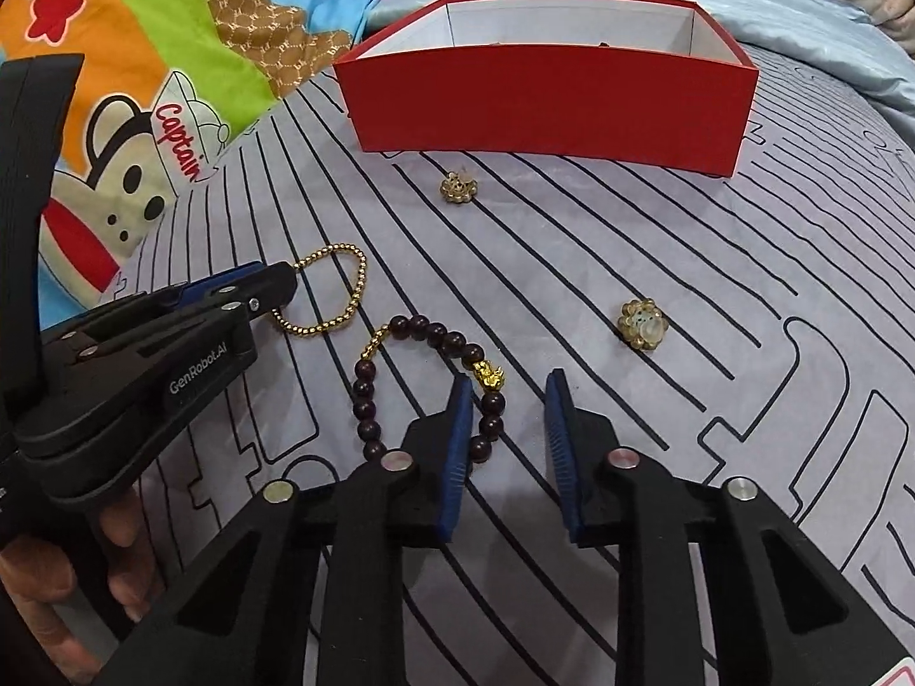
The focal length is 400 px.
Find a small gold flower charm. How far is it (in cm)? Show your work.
Position in the image: (643, 324)
Edge pixels: (628, 302), (656, 347)
Size in pixels = sqrt((656 - 628)**2 + (347 - 302)**2) = 53 px
Physical size ~ 1.9 cm
Distance from the camera = focal length * physical size / size in pixels = 400 * 1.9 / 53 = 14.3 cm
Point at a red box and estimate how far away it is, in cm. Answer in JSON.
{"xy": [640, 78], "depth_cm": 15.8}
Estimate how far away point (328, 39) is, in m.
0.43
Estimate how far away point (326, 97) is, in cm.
31.2
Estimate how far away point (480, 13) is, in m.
0.29
